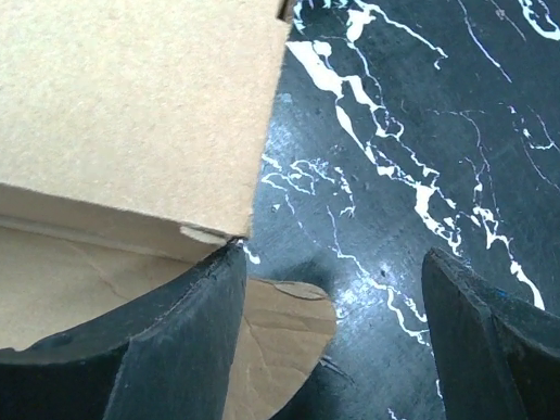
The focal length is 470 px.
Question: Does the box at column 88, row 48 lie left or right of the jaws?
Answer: left

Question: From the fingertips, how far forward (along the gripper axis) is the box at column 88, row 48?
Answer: 1.4 cm

